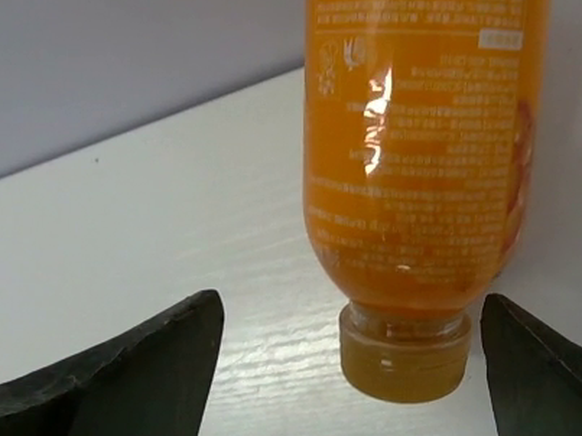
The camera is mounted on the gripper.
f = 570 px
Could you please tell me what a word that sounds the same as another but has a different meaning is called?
A homophone

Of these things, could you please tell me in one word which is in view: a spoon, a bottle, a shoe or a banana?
Bottle

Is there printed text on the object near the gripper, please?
Yes, there is printed text.

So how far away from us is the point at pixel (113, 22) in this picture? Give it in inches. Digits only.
6

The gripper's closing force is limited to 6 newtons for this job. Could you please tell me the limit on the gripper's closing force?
The closing force is limited to 6 newtons.

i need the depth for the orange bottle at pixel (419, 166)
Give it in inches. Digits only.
5

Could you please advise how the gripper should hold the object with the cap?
Gently, around its sides

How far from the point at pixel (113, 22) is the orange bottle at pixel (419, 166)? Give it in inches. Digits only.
3

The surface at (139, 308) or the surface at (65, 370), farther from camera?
surface at (139, 308)

